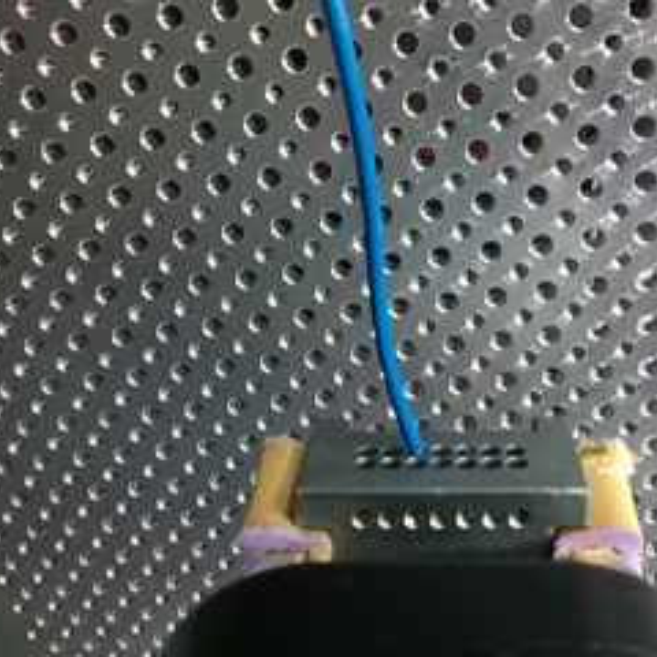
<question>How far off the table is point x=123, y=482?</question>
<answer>~0 millimetres</answer>
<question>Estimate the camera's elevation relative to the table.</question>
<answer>~303 millimetres</answer>
